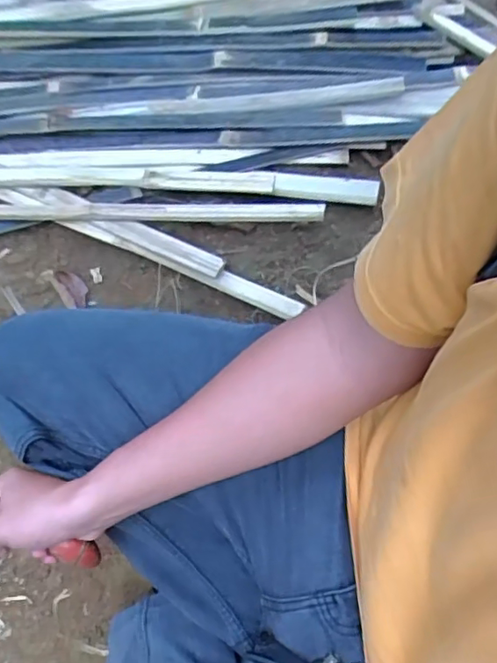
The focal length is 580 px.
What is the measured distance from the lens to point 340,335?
41.3 centimetres

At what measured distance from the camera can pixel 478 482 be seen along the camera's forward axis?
267mm

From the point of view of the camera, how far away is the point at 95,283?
0.920 meters

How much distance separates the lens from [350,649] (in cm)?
43.2

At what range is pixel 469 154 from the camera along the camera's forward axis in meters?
0.298

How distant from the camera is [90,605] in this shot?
71.6 cm

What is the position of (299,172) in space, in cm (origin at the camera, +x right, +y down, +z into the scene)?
(7.4, -22.3, 95.9)

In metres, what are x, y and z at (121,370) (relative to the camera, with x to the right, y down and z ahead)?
(-0.112, 0.043, 0.503)

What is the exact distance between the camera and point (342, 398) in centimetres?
42.1

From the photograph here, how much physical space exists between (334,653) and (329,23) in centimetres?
95.3

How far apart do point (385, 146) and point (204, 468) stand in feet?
2.225

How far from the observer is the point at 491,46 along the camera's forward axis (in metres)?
1.012

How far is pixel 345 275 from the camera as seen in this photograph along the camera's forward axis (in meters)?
0.878

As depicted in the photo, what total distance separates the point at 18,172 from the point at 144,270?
27.6 cm

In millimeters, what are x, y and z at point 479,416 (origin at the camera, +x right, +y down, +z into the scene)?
(103, 43, 264)

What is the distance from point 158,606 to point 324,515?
0.851 feet
